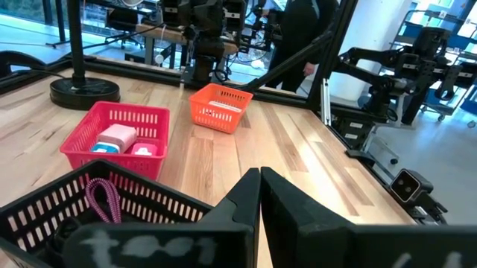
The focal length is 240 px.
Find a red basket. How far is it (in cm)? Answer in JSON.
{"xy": [212, 116], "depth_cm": 50.7}
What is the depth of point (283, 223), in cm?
7.0
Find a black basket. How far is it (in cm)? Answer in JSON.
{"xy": [154, 204], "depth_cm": 25.6}
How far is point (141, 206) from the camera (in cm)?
26.5
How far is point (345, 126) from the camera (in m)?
0.833
